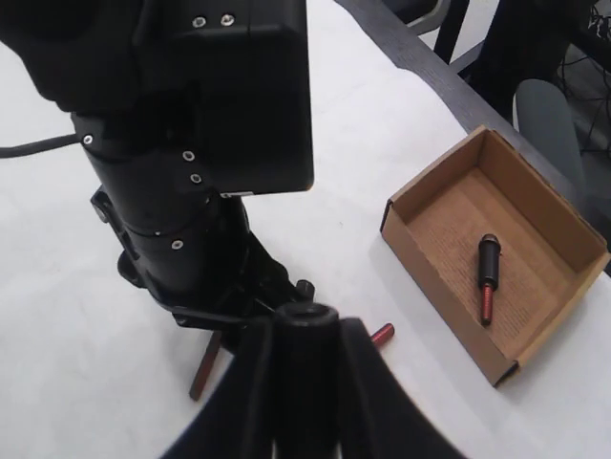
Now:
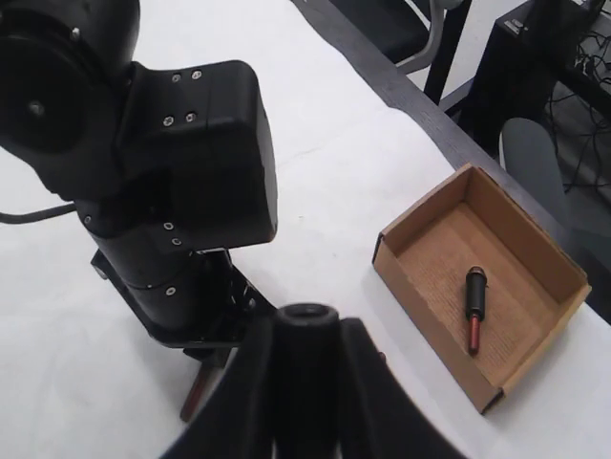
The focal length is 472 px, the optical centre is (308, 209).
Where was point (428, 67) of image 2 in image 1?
[437, 29]
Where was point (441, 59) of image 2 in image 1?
[450, 22]
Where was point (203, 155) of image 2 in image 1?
moved
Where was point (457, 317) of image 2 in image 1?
[469, 287]
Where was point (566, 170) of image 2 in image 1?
[579, 135]
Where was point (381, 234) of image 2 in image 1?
[390, 201]
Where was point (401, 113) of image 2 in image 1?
[411, 74]
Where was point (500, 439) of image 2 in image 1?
[514, 411]
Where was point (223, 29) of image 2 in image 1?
out of view
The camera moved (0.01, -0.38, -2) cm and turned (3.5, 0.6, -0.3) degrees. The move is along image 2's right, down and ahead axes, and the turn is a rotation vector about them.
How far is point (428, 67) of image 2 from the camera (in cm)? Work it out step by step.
In image 1: (437, 29)
Lens distortion: small
Without the rotation = (437, 29) rotated by (-3.5, -0.6, 0.3) degrees = (430, 62)
Shift in y = 62 - 67 = -5 px, too small to triangulate
Depth ≈ 116.5 cm
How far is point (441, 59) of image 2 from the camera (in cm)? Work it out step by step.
In image 1: (450, 22)
Lens distortion: small
Without the rotation = (450, 22) rotated by (-3.5, -0.6, 0.3) degrees = (442, 56)
Shift in y = 56 - 59 = -3 px, too small to triangulate
Depth ≈ 112.4 cm
